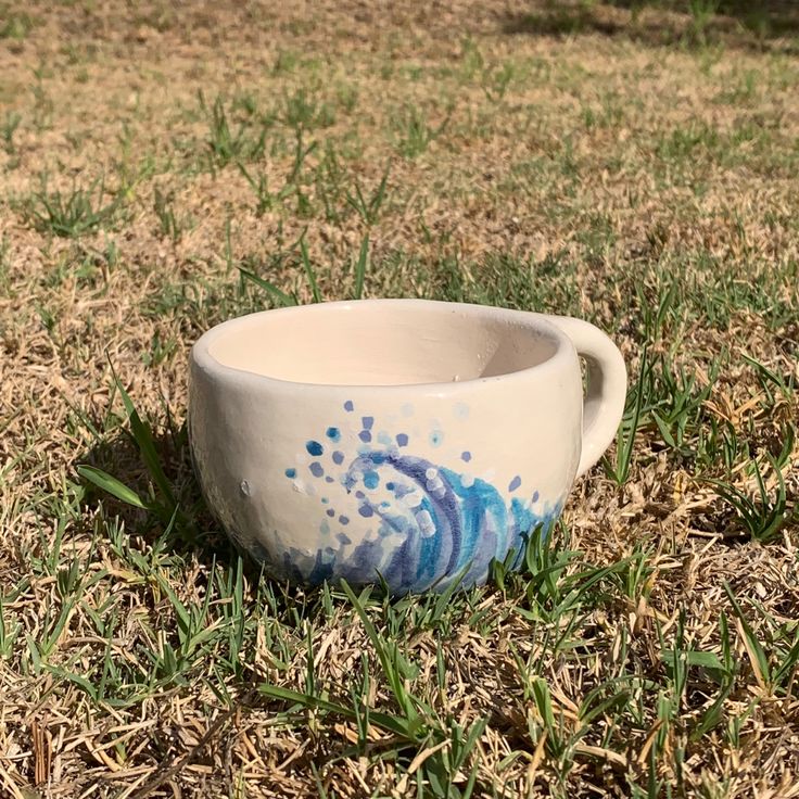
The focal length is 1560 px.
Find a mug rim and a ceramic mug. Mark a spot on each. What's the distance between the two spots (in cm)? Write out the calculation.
Mug rim: pixel (381, 389), depth ≈ 43.0 cm
Ceramic mug: pixel (397, 433), depth ≈ 43.1 cm
Offset in the image plane ≈ 1.3 cm
Depth offset = 43.1 − 43.0 = 0.1 cm
Distance = √(offset in the image plane² + depth offset²) = √(1.3² + 0.1²) = 1.3 cm
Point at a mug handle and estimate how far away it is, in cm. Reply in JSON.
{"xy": [598, 387], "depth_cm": 50.9}
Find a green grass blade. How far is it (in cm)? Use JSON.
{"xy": [112, 485], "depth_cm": 50.7}
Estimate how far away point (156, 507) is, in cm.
51.0
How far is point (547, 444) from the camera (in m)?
0.451
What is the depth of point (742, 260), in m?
0.689
